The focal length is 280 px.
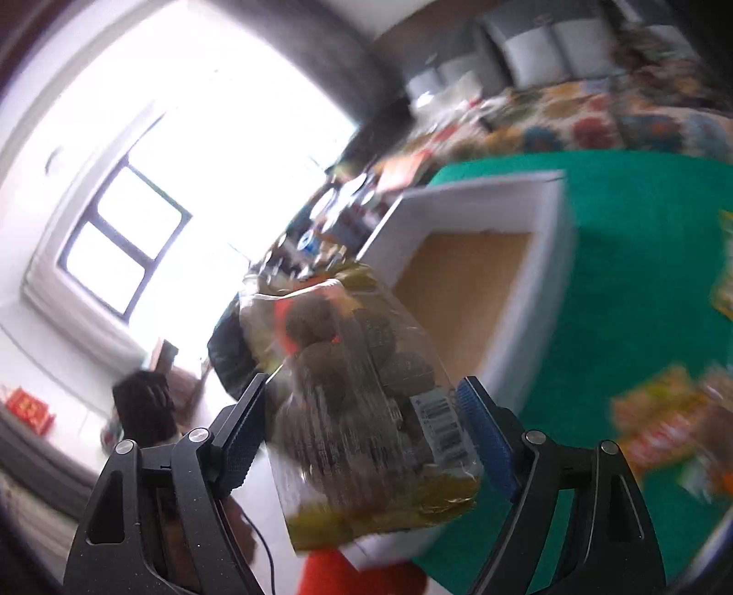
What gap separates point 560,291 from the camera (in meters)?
0.28

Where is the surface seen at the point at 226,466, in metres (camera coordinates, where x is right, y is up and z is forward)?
(-0.038, -0.045, 0.061)

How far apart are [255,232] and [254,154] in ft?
2.42

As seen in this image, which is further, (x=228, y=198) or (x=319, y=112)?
(x=228, y=198)

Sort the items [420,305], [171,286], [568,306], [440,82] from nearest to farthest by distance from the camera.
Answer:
[568,306] → [420,305] → [440,82] → [171,286]

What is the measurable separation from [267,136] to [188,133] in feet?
2.58

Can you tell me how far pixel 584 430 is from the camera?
0.606 feet

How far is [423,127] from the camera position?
3.819 ft

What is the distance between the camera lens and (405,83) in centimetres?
118.8

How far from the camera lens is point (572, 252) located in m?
0.29

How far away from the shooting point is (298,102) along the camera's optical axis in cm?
152.5

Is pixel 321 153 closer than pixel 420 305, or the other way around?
pixel 420 305

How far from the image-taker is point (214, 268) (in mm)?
2532

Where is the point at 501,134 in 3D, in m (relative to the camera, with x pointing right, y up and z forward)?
(0.434, 0.529, 0.700)

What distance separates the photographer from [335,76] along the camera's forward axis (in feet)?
4.36

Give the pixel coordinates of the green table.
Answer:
(642,275)

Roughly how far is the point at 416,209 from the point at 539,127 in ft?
1.83

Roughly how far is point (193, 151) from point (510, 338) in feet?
8.49
